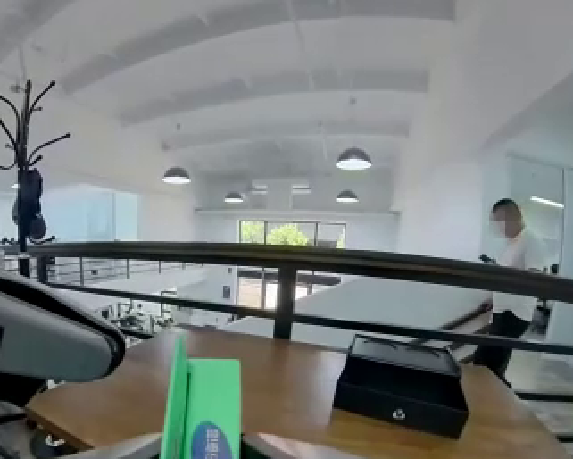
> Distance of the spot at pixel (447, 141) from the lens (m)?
Roughly 3.546 m.
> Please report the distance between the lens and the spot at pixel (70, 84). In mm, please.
It's about 3306 mm away.
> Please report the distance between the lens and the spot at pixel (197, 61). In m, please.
Its depth is about 3.522 m.
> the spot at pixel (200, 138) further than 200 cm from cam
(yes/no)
yes
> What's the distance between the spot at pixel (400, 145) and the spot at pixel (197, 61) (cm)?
365.3 cm
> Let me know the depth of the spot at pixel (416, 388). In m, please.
Roughly 0.489 m.
